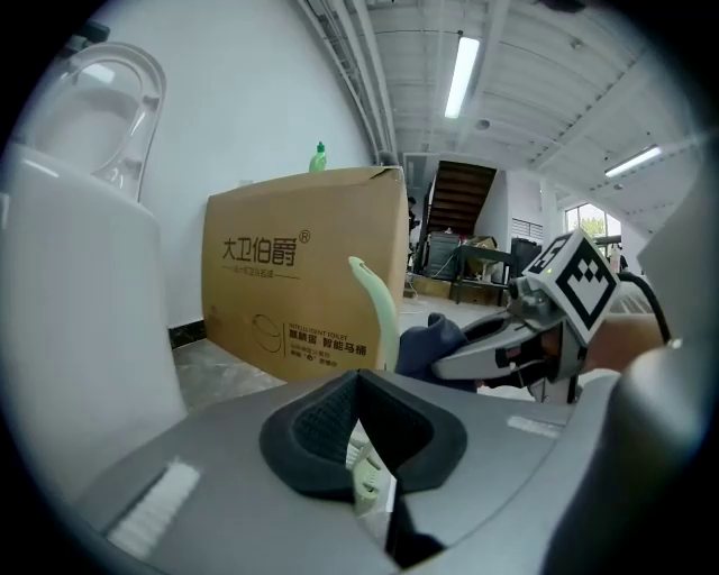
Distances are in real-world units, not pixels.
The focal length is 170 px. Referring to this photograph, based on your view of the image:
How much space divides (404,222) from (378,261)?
0.154m

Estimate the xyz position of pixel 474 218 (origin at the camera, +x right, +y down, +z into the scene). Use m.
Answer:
(2.907, -1.692, 3.597)

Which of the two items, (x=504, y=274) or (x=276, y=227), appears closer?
(x=276, y=227)

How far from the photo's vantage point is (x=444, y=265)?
274.1 centimetres

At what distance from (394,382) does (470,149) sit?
12.462 feet

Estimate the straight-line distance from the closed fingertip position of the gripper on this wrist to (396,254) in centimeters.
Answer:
31.1

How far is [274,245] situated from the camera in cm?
44.2

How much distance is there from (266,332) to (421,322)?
3.762 feet

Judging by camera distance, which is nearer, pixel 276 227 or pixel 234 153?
pixel 276 227

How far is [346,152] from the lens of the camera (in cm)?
173.9

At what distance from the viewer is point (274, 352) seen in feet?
1.610

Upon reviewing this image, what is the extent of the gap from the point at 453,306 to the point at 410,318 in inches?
41.69

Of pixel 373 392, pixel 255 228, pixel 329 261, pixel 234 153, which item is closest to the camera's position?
pixel 373 392

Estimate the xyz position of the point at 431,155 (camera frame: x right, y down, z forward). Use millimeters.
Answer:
(1335, -2367, 2488)

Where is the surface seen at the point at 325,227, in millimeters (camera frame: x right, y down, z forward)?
(-80, -144, 399)

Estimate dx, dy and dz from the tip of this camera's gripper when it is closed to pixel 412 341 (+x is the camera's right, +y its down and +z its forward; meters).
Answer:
(0.045, 0.001, 0.045)

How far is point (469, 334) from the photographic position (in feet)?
0.591

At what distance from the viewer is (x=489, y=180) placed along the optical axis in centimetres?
269.7

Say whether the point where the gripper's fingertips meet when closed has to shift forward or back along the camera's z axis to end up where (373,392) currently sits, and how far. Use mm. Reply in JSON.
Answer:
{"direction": "back", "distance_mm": 24}

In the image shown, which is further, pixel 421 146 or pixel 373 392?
pixel 421 146

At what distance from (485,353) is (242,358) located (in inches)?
29.21

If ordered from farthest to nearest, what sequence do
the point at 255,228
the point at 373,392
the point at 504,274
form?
the point at 504,274
the point at 255,228
the point at 373,392

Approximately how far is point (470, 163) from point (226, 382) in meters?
4.147

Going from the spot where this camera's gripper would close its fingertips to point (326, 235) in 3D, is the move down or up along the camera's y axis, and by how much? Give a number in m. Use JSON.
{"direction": "up", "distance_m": 0.177}

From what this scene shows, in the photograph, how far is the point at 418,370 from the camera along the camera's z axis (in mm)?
150

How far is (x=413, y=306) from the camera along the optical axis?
187.3 cm

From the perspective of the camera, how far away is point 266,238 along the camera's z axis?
1.470ft
